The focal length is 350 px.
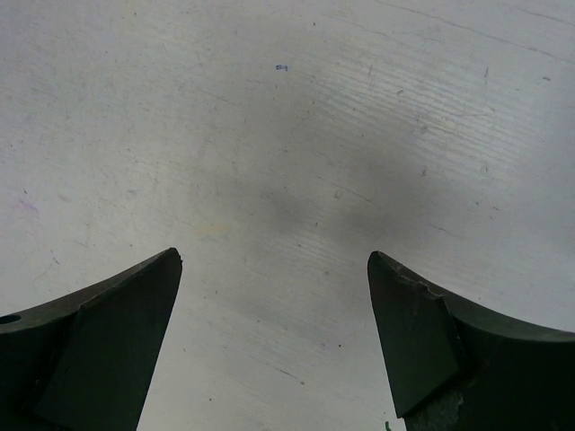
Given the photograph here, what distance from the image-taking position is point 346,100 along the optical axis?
0.621ft

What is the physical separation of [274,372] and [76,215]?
0.183 m

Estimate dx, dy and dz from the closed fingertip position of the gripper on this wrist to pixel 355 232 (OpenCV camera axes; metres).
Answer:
(0.046, -0.010, 0.056)

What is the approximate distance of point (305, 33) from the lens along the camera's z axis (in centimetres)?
18.7

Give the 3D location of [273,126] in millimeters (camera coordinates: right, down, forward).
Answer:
(-8, -55, 203)

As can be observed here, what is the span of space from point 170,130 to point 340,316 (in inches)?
6.25

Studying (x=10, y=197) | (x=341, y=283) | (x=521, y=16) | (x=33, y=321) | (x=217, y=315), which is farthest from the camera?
(x=10, y=197)

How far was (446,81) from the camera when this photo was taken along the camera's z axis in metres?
0.175

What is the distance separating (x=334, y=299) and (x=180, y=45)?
179 mm

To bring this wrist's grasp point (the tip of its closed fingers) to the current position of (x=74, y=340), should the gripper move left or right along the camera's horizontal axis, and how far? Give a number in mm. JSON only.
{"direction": "left", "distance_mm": 41}

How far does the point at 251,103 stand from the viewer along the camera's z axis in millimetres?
203

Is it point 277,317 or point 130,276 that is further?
point 277,317

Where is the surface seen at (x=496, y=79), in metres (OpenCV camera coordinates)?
(0.101, -0.069, 0.169)

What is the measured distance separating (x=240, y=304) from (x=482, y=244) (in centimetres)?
15.2

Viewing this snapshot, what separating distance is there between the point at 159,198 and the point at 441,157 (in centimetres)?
17.5

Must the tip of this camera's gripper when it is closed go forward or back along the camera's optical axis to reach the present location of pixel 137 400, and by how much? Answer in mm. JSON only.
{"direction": "back", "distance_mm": 40}

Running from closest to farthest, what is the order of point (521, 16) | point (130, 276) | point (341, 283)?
point (130, 276) → point (521, 16) → point (341, 283)

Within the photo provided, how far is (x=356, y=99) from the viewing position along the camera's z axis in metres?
0.188

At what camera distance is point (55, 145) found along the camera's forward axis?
247 mm

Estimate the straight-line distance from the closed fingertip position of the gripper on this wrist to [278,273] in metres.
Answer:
0.077

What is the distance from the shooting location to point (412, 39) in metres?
0.174

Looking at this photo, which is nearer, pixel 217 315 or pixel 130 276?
pixel 130 276

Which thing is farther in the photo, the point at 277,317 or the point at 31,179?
the point at 31,179

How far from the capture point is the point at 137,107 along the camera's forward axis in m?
0.223

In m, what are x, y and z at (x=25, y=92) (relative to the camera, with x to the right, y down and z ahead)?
(-0.183, -0.089, 0.243)

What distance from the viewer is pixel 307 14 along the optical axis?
0.603ft

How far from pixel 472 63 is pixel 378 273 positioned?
11.7 cm
